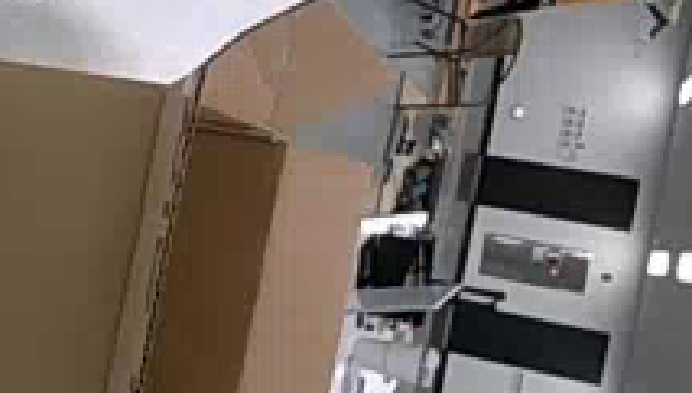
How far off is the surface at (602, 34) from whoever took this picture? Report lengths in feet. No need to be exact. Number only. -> 32
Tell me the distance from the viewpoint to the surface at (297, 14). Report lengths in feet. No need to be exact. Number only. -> 1
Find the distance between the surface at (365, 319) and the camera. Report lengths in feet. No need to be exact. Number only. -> 6
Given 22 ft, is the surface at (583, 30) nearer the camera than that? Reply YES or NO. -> NO.
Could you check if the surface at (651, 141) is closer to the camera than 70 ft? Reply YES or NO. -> YES.
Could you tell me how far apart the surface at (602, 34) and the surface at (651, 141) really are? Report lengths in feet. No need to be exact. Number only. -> 5
